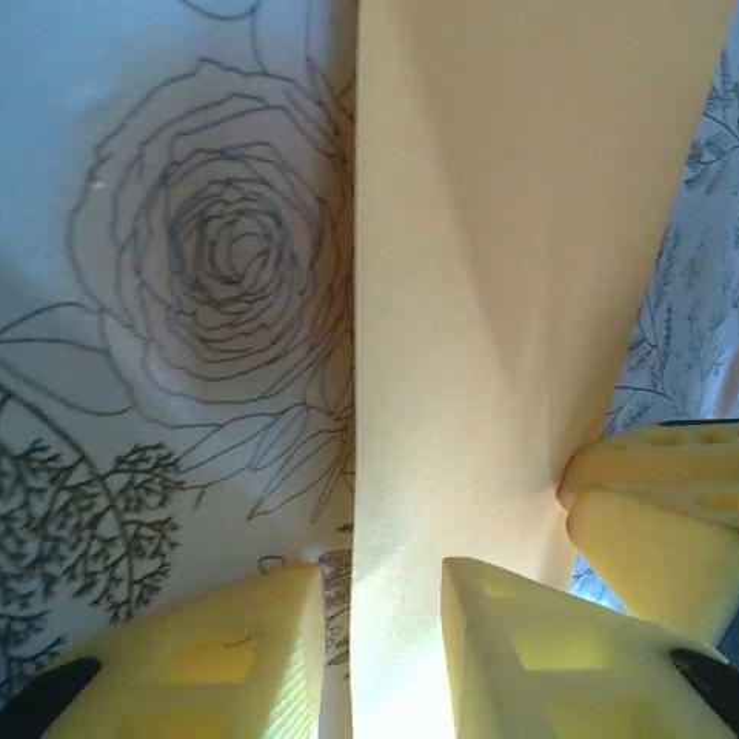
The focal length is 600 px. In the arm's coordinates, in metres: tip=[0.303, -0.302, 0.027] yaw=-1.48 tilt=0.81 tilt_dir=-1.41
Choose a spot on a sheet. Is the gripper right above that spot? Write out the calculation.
Sheet: at (522, 262)
Going straight down, the gripper lands at: (342, 561)
Error right in the picture: about 0.047 m
Error up in the picture: about 0.043 m
Picture right, in the arm's axes = (cos(yaw), sin(yaw)) = (cos(-1.48), sin(-1.48)) = (0.091, -0.996)
Picture up, in the arm's axes = (-sin(yaw), cos(yaw)) = (0.996, 0.091)
Move = error right * picture right + error up * picture up = 0.047 * (0.091, -0.996) + 0.043 * (0.996, 0.091) = (0.047, -0.043) m
Target = tip + move = (0.303, -0.302) + (0.047, -0.043) = (0.350, -0.345) m
Distance to move = sqrt(0.047^2 + (-0.043)^2) = 0.064 m
Lined up (within 0.02 m)? 0.064 >= 0.02, so no
